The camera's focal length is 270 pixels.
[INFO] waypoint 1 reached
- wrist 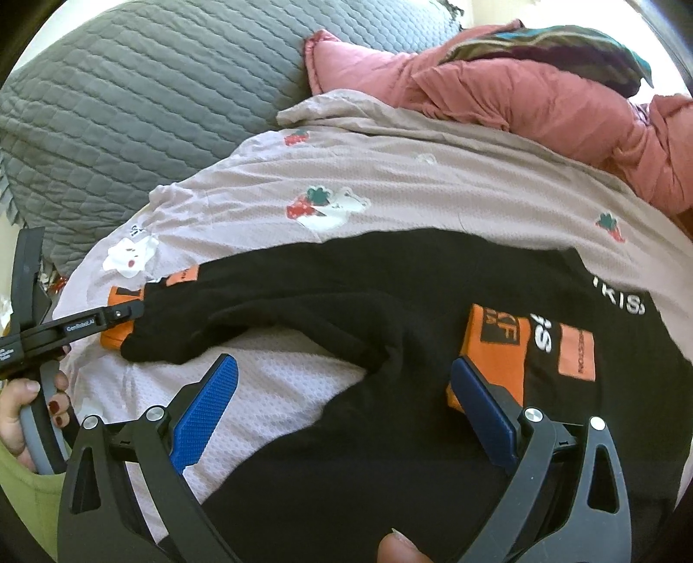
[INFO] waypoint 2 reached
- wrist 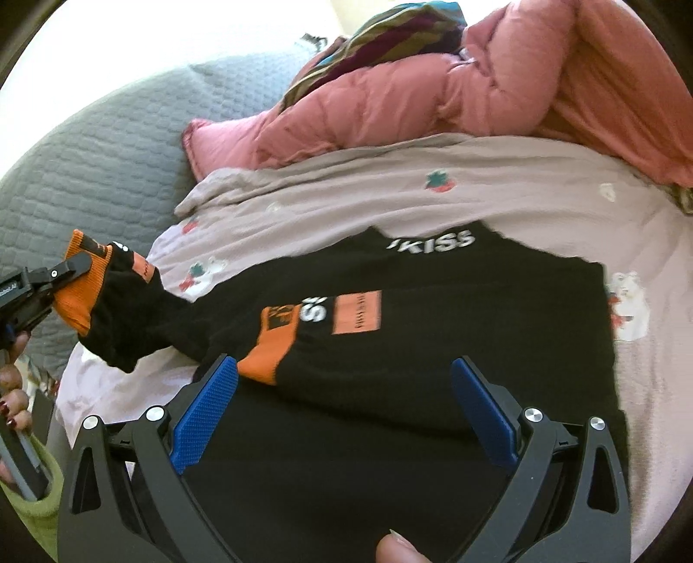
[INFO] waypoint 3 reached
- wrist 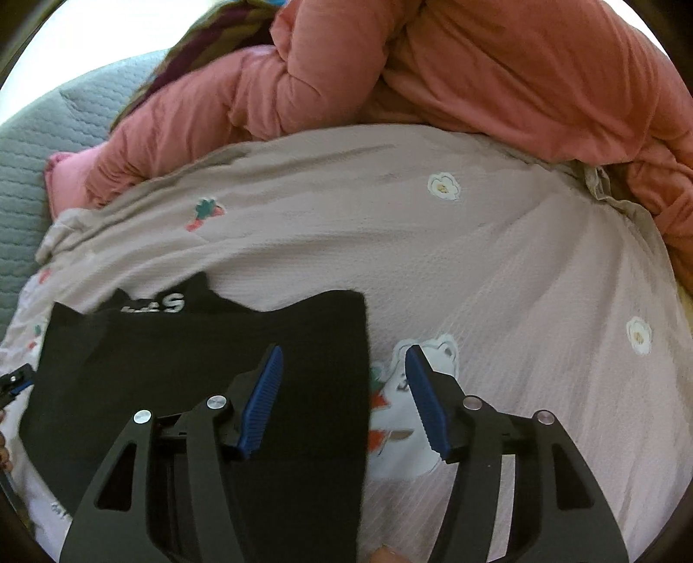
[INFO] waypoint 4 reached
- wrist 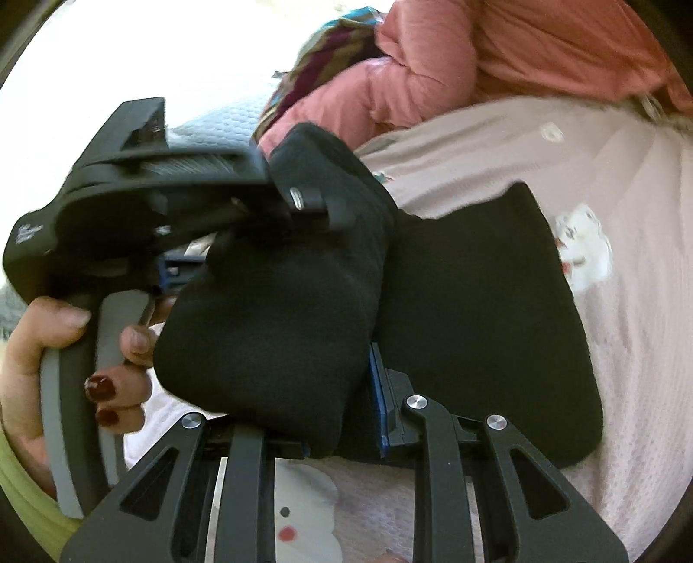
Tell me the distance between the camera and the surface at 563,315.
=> Estimated at 5 inches.
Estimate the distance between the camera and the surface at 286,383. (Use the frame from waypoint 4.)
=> I'd say 3 inches.
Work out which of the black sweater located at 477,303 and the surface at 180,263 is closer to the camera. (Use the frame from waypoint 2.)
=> Going with the black sweater located at 477,303.
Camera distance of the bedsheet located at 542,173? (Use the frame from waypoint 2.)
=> I'd estimate 12 inches.
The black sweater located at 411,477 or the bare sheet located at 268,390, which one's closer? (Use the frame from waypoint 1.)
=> The black sweater, it seems.
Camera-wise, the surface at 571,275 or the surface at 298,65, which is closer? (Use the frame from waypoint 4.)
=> It's the surface at 571,275.
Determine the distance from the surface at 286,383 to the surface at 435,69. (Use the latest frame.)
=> Approximately 18 inches.
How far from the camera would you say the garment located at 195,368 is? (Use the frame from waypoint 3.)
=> I'd estimate 6 inches.
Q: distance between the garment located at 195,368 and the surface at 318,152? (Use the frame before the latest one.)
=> Roughly 11 inches.
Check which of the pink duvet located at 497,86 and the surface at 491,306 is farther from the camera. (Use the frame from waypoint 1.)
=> The pink duvet located at 497,86 sits farther back.
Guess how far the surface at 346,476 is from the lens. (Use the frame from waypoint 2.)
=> The camera is 5 inches from the surface at 346,476.
